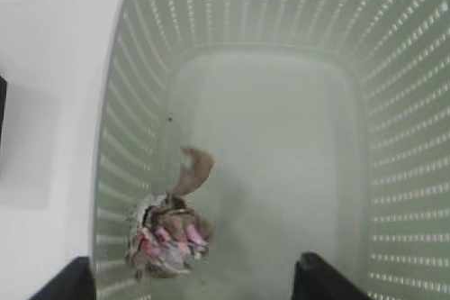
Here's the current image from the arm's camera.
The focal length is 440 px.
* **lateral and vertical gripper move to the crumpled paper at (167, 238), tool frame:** left 1 centimeter; down 5 centimeters
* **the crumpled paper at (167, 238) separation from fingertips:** 11 centimeters
